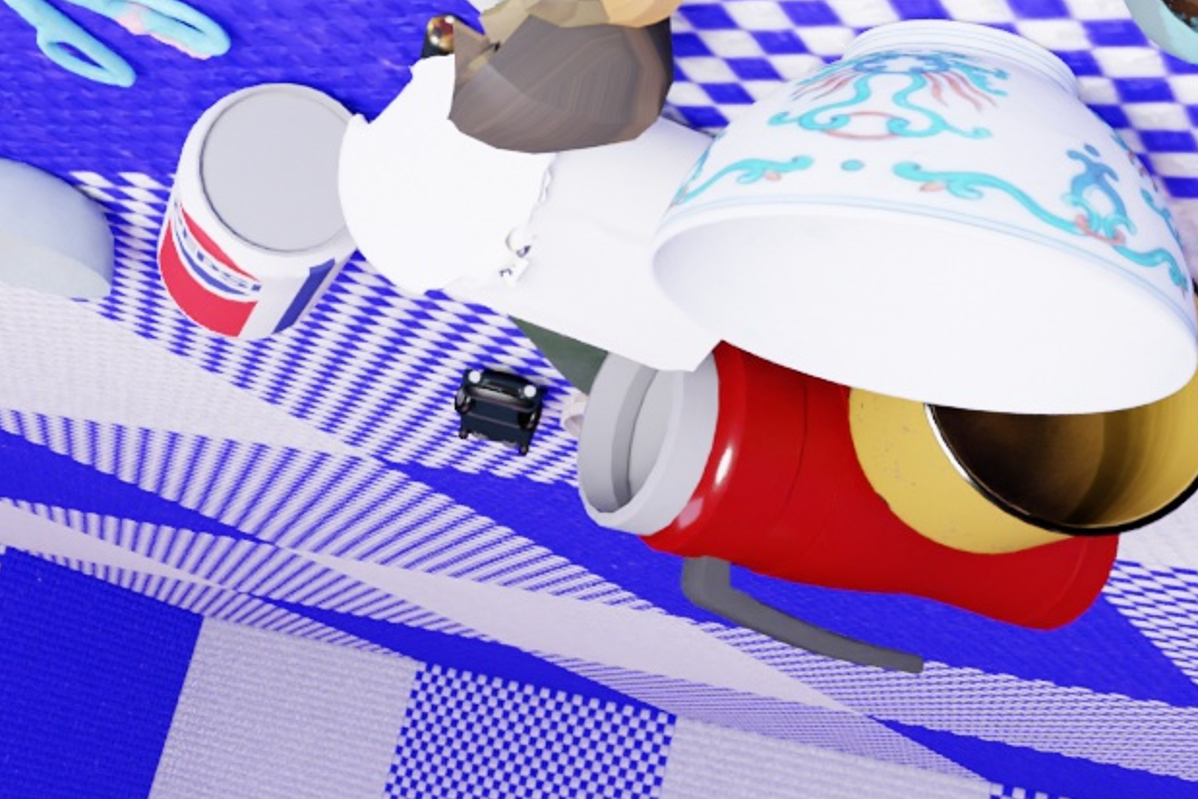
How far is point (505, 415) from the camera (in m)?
0.928
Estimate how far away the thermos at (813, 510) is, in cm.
67.1
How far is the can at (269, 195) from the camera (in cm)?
66.6
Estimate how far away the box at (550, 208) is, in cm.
54.1
